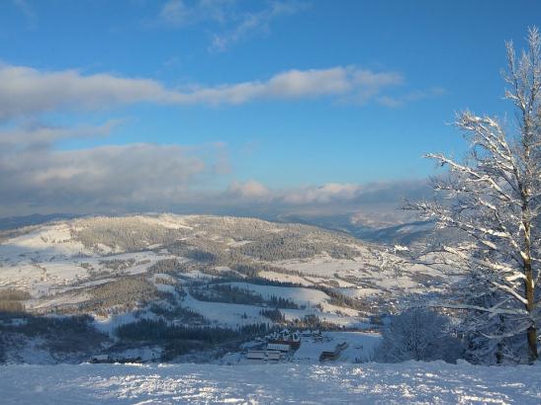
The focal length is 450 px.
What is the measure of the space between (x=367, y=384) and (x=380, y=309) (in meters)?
5.41

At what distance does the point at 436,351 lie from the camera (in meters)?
39.3

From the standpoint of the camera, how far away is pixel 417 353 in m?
39.8

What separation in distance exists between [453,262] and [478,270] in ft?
2.53

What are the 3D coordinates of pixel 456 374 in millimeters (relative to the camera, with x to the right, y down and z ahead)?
(5222, 4847, 12658)

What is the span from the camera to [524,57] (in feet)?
47.4

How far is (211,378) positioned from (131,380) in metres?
2.32

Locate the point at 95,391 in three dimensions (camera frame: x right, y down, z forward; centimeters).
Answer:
(-475, 514, 1228)

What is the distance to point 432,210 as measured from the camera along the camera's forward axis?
47.3ft

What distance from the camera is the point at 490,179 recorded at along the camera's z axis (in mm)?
14071

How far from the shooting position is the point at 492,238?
17.6 meters

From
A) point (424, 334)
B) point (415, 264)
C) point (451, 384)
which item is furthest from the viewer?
point (424, 334)

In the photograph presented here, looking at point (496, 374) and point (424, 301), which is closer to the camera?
point (496, 374)

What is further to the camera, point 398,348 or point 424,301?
point 398,348

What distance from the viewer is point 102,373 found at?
47.4ft

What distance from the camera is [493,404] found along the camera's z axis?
9.85 m

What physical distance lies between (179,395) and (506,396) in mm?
7808

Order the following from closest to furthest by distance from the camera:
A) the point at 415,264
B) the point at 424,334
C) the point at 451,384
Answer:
the point at 451,384, the point at 415,264, the point at 424,334

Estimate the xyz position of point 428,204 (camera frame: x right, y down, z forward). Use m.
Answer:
(5.12, 0.08, 14.58)

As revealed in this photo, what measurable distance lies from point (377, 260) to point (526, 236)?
4.64 metres

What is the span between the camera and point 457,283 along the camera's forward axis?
16.2 metres

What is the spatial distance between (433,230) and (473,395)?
5.54 meters
